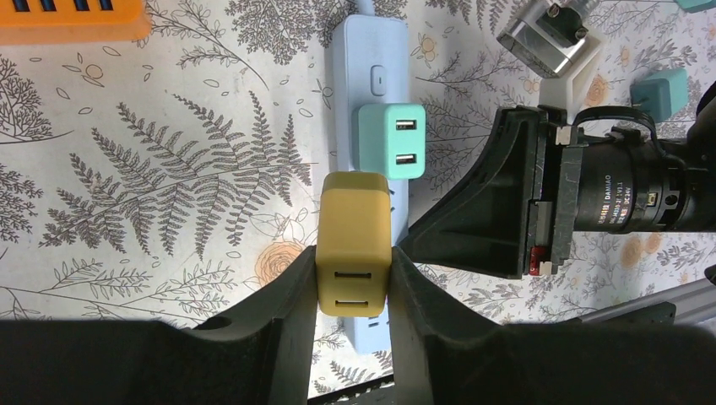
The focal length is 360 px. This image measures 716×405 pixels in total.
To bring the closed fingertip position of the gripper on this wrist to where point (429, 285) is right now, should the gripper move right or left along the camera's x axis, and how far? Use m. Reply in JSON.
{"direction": "right", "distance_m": 0.021}

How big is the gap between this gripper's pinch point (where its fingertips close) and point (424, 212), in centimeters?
15.5

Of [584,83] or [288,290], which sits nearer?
[288,290]

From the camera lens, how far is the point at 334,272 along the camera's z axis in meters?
0.12

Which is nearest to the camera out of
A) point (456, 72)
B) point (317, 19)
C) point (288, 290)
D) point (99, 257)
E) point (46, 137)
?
point (288, 290)

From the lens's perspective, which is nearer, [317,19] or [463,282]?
[317,19]

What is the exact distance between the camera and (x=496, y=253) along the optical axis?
22.9cm

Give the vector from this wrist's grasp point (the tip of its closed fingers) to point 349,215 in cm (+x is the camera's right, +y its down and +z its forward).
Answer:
(-0.2, -1.6, -2.1)

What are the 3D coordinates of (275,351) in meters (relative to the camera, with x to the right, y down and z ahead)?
(-0.015, 0.026, 0.064)

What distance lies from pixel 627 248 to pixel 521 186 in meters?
0.31

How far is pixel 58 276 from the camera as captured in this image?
8.04 inches

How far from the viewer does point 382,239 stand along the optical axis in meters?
0.12

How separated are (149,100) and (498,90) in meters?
0.26

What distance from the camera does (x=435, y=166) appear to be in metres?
0.29

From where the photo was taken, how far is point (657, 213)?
0.20m

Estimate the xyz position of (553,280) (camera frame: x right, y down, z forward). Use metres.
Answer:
(0.202, 0.077, 0.376)

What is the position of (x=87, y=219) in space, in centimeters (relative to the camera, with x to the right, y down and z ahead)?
(-15.5, 0.8, 20.4)

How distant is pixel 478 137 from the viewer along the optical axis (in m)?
0.30

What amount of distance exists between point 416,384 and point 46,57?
234 mm

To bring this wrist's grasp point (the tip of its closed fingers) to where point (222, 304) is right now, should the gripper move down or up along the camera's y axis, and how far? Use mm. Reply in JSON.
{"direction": "down", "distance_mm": 47}

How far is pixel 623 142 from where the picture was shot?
212mm

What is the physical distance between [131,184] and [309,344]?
16.4 centimetres

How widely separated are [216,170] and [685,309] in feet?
2.05

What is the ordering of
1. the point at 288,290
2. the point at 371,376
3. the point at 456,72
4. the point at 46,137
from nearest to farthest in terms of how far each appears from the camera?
1. the point at 288,290
2. the point at 46,137
3. the point at 456,72
4. the point at 371,376

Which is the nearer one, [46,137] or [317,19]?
[46,137]

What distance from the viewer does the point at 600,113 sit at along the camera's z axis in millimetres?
233

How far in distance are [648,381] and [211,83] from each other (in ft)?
0.77
